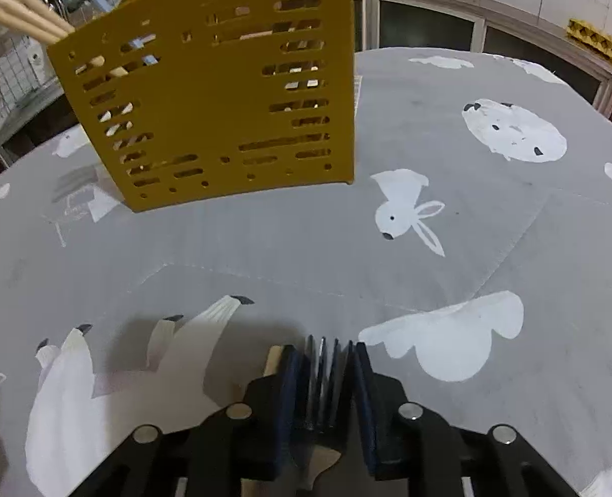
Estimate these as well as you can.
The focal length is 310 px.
depth reading for the spot at (206, 310) (inches) = 5.5
depth reading for the spot at (165, 87) (inches) = 5.0
depth reading for the metal fork at pixel (322, 395) (inches) = 4.4
